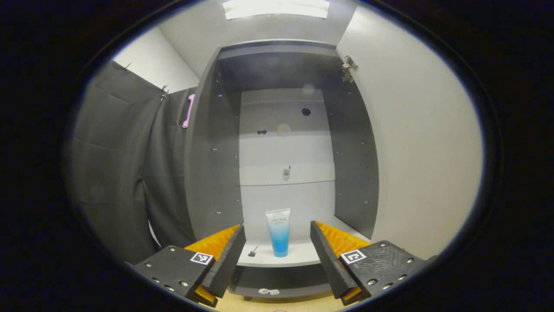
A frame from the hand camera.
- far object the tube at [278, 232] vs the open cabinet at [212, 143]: the open cabinet
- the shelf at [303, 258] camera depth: 22.9 cm
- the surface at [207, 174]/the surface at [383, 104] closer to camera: the surface at [383, 104]
